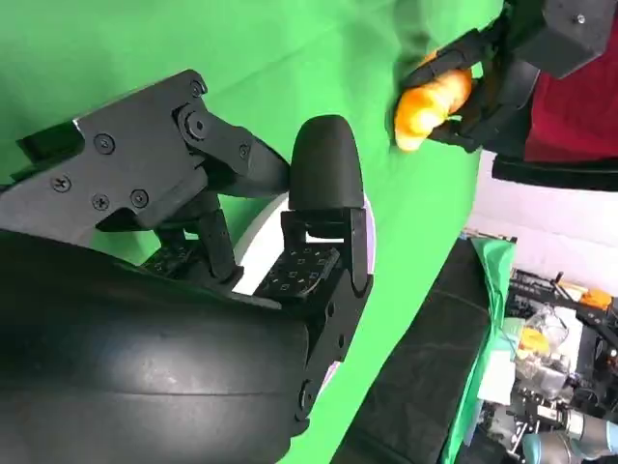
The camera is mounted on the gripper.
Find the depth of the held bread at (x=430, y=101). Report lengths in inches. 13.3 inches
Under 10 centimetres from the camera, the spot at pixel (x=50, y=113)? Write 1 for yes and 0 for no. 0
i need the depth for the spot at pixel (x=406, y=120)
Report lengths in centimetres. 35.3 centimetres
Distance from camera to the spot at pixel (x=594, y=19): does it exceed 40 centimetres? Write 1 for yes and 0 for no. 0
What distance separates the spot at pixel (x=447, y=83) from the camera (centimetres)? 33.9 centimetres
